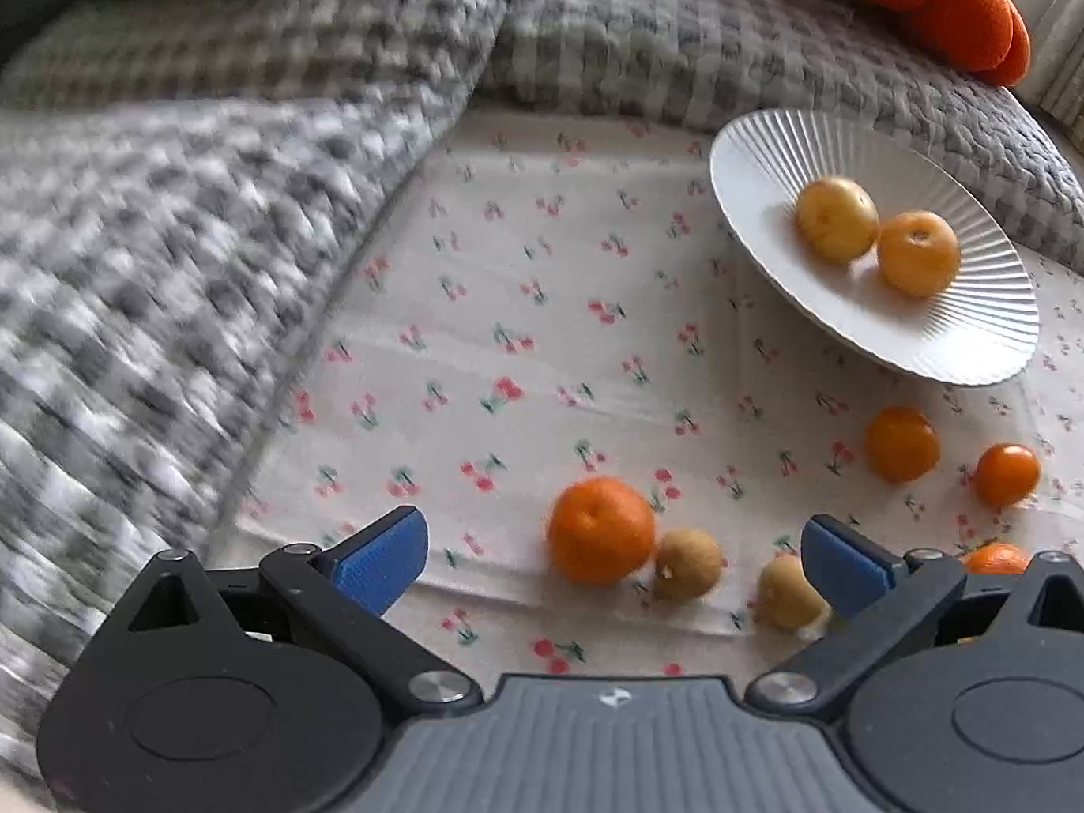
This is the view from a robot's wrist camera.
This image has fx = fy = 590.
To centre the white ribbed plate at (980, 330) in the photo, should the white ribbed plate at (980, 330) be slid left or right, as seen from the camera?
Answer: Left.
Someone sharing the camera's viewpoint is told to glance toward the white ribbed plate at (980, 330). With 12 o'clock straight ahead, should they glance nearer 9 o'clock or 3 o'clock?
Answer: 3 o'clock.
